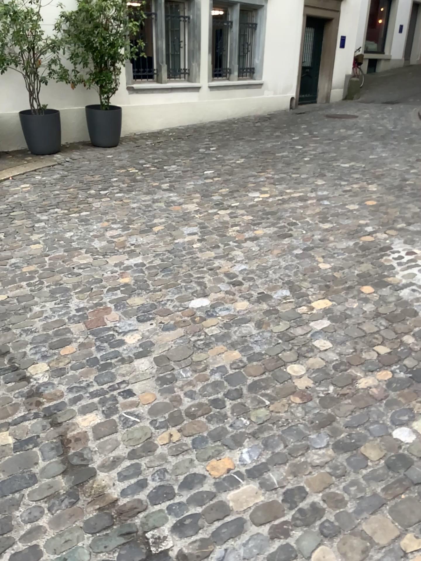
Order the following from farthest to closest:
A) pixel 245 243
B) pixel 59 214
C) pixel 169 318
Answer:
pixel 59 214, pixel 245 243, pixel 169 318

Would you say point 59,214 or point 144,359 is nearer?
point 144,359

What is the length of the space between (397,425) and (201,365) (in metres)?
0.94

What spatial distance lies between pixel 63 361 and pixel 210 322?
838mm

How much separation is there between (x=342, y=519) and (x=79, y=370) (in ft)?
4.54

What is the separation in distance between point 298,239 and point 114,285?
1.58m

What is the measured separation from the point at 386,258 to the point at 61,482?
2.68 metres

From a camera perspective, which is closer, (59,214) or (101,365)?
(101,365)

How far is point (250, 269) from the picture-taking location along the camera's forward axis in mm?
3309

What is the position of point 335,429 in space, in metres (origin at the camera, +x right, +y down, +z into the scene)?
(0.53, 0.65, 1.96)

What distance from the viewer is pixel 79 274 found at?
3262 mm

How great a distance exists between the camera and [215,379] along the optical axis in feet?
7.46

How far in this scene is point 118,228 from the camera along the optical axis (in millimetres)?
3959

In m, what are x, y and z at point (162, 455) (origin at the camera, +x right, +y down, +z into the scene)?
(-0.19, 0.73, 1.86)

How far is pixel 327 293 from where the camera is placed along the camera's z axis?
2.99 m

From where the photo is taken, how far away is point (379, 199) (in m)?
4.79

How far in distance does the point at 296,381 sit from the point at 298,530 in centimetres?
79

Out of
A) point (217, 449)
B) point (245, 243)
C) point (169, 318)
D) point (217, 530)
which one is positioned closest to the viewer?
point (217, 530)

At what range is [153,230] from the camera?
12.9 ft

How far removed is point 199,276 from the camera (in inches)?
127

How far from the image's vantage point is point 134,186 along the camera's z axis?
493 centimetres

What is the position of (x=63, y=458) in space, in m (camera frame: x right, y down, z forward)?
(-0.58, 0.73, 1.85)

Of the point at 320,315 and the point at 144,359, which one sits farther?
the point at 320,315
